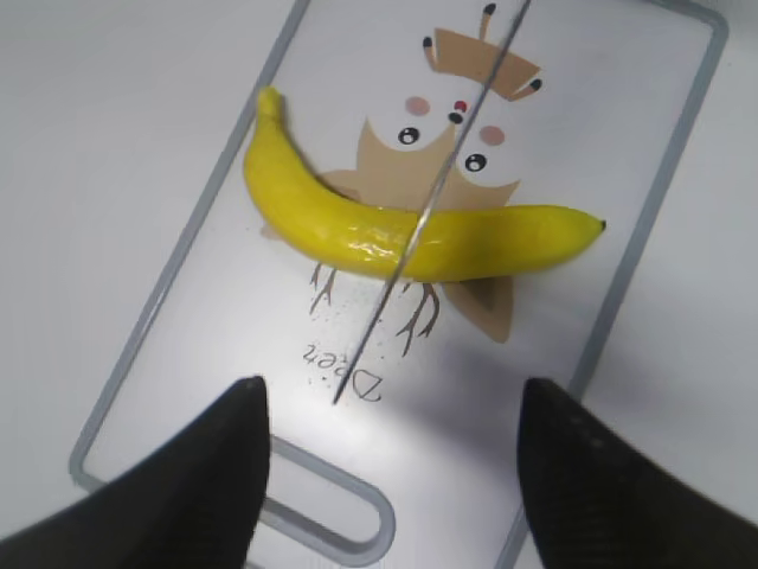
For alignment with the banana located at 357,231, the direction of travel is left.
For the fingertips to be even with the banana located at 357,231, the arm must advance 16 cm.
